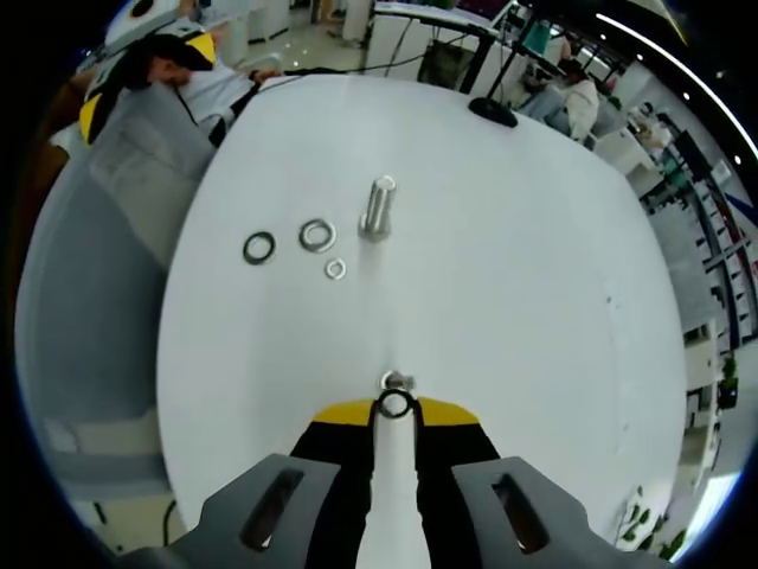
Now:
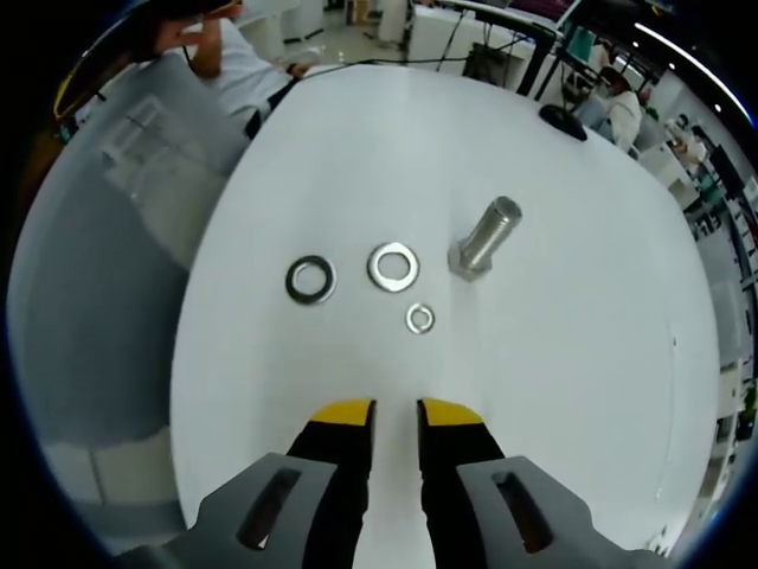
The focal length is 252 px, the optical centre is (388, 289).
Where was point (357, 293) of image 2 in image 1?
[292, 254]
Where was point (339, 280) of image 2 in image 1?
[280, 246]
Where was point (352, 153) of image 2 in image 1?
[294, 155]
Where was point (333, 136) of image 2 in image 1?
[280, 143]
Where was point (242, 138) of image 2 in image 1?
[208, 145]
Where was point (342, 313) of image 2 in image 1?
[282, 269]
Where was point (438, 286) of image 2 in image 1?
[350, 247]
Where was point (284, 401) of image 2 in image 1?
[241, 334]
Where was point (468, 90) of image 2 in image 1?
[402, 91]
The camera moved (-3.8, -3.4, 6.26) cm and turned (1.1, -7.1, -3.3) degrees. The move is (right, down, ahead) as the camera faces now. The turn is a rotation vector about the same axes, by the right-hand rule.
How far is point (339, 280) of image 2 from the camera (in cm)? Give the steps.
In image 1: (280, 246)
Lens distortion: too large to triangulate
Estimated depth ≈ 16.6 cm
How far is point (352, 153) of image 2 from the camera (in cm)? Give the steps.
In image 1: (294, 155)
Lens distortion: too large to triangulate
Estimated depth ≈ 21.3 cm
